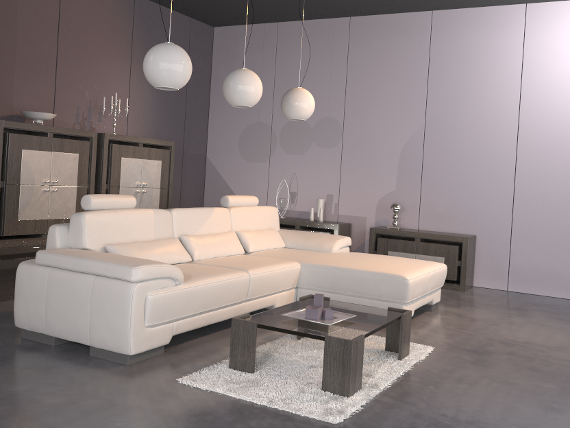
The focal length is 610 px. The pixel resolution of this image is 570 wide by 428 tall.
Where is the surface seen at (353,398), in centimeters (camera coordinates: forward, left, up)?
(292, -33, -88)

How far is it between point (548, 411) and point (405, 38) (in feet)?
16.0

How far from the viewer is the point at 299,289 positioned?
4799mm

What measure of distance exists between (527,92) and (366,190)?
2.06 m

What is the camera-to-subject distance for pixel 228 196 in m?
5.25

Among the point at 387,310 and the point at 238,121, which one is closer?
the point at 387,310

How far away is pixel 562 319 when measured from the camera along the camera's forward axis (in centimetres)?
502

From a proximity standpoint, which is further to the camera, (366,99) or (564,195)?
(366,99)

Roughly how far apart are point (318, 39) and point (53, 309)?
4.97m

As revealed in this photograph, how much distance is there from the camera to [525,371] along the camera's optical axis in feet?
11.6

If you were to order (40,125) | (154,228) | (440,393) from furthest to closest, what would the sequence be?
(40,125) > (154,228) > (440,393)

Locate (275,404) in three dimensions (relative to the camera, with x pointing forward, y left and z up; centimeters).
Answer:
(282, 4, -87)

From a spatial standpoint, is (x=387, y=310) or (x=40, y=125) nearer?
(x=387, y=310)

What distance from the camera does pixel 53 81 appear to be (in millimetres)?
6001

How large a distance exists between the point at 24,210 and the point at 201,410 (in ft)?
11.1

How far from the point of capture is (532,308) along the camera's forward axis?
5457mm

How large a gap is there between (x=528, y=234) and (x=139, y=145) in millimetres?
4201

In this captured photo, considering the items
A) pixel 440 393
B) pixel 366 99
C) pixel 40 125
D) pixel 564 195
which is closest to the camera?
pixel 440 393

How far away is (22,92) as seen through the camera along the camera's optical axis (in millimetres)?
5714

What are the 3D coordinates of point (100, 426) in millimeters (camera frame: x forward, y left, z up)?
(2507, 739, -849)

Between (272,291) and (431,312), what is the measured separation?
1461 millimetres

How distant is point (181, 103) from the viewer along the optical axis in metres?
7.68

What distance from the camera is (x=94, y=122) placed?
6.49 metres
